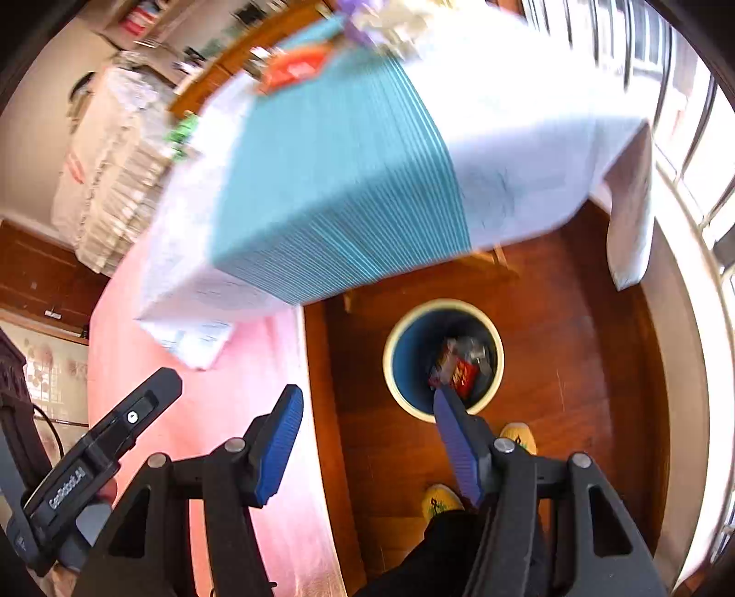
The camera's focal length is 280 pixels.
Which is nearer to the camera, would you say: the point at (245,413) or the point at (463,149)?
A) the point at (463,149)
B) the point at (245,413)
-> A
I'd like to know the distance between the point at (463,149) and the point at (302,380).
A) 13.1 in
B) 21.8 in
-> B
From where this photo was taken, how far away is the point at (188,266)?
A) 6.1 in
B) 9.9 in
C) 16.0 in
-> B
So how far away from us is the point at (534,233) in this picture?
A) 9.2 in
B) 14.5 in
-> A
